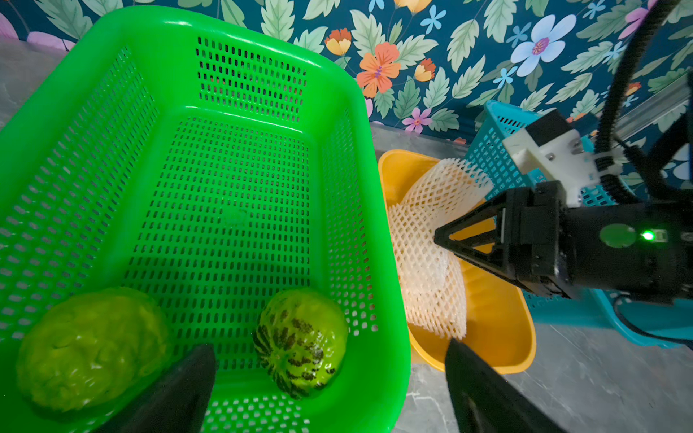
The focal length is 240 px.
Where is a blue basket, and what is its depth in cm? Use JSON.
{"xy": [588, 305], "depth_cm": 25.8}
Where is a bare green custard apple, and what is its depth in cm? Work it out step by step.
Pixel: (299, 337)
Opposite edges: (261, 314), (338, 367)
Span in pixels = sqrt((338 - 261)**2 + (367 - 314)**2) = 93 px
Real span ~ 6.7 cm
Depth = focal length * real span / span in pixels = 240 * 6.7 / 93 = 17.3 cm
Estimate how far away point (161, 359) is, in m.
0.165
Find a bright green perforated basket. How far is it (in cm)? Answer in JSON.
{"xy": [191, 184], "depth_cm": 27.2}
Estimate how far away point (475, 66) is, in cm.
40.9
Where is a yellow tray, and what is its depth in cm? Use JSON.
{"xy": [501, 336], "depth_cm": 26.6}
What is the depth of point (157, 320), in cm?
16.9
